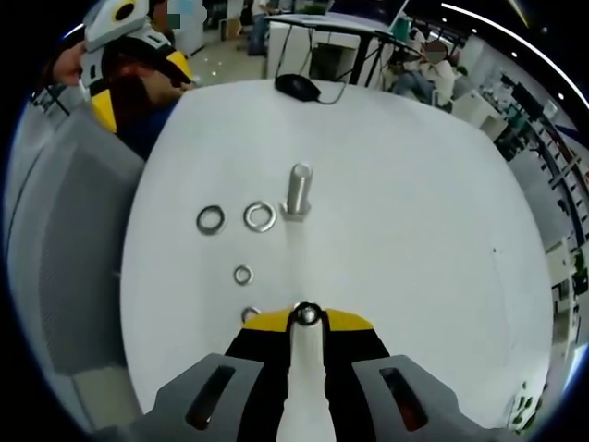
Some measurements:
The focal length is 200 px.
Q: Work out how far point 322,103 is from point 205,174.
A) 2.404 meters
B) 0.550 meters
C) 0.263 meters
D) 1.150 meters
A: C
Q: Can you tell me which is farther away, point 402,260 or point 303,108?
A) point 303,108
B) point 402,260
A: A
Q: Depth-wise, which is further back, point 322,103 or point 150,253?
A) point 150,253
B) point 322,103
A: B
Q: How far away from the viewer does point 383,278 sit?
A) 0.190 meters
B) 0.125 meters
C) 0.443 meters
D) 0.290 meters
A: A
Q: the depth at point 448,199?
A) 0.257 meters
B) 0.054 meters
C) 0.118 meters
D) 0.561 meters
A: A
Q: 0.55 meters: is point 205,174 farther than that from the camera?
A) No
B) Yes
A: A
Q: Determine the distance from point 150,253 to point 402,260.
A) 0.548 meters
B) 0.295 meters
A: B
